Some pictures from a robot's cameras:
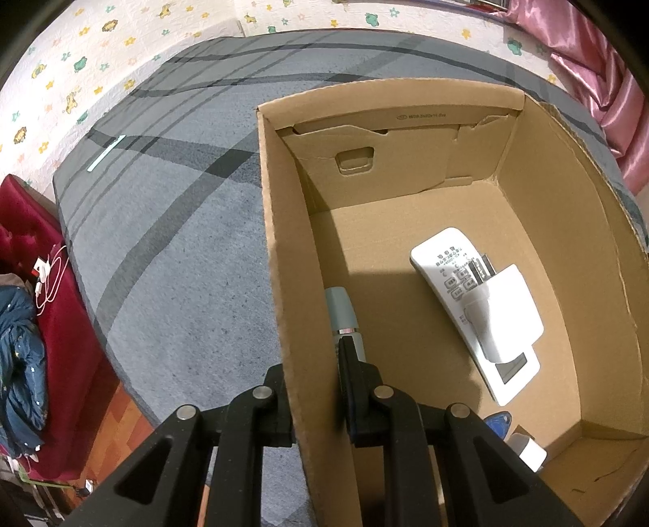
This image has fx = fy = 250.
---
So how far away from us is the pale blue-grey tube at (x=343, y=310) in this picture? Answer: 16.5 centimetres
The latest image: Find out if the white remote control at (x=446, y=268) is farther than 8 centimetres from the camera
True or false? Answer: true
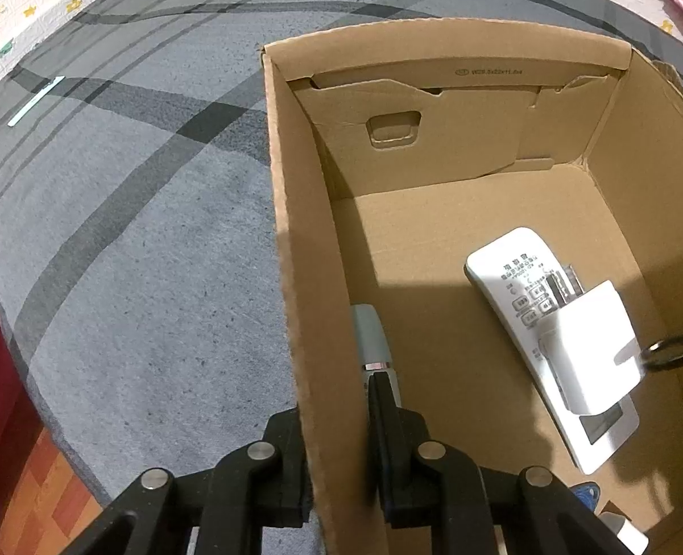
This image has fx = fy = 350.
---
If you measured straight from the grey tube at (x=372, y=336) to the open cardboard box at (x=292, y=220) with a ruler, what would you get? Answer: 8.8 centimetres
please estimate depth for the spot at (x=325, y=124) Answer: 17.2 centimetres
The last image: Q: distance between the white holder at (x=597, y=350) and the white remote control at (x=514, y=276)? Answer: 5.8 centimetres
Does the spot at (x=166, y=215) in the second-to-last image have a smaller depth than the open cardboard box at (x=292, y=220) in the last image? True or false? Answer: false
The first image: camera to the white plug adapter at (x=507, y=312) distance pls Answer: 11.7 centimetres
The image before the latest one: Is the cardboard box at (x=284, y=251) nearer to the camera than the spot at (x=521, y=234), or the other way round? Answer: the cardboard box at (x=284, y=251)
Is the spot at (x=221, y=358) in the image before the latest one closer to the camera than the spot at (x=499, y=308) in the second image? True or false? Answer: false
